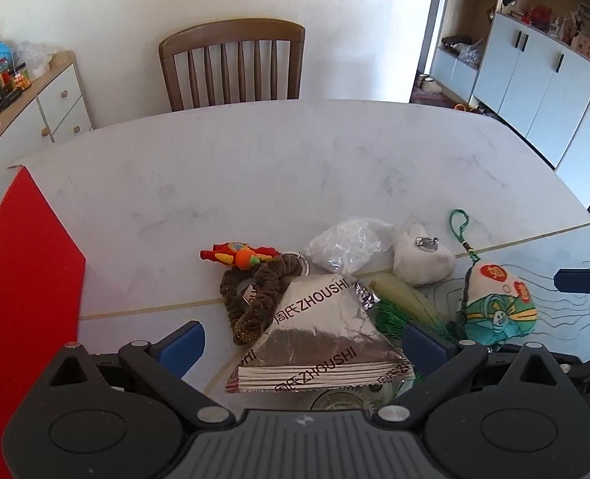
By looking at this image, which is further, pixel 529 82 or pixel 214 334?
pixel 529 82

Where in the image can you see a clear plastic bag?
(348, 243)

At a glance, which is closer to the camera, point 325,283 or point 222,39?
point 325,283

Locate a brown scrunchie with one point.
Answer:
(254, 297)

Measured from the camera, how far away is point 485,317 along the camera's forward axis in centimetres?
16.4

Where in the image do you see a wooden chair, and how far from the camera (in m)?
(233, 30), 0.768 m

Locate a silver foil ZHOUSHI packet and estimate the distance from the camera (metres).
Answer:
(320,338), 0.145 metres

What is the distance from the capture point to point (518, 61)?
1457 millimetres

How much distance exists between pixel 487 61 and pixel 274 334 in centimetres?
261.0

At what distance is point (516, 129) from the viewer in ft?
5.615

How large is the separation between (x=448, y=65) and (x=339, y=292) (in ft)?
9.518

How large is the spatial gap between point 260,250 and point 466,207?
0.711 ft

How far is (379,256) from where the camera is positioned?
239 millimetres

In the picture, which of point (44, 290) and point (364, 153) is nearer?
point (44, 290)

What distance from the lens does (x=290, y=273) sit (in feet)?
0.586

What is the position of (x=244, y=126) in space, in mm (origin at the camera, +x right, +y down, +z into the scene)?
(-62, -139, 359)

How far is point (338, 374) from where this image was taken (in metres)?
0.140

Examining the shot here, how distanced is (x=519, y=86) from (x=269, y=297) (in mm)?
2381

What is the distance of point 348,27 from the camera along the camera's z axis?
90.0cm

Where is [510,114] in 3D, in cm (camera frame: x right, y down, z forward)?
(157.1, -93.8, 171.9)

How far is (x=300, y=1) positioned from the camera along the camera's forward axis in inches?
31.34

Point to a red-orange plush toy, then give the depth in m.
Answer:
(241, 256), 0.208 m

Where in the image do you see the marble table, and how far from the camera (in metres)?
(225, 173), 0.300 metres
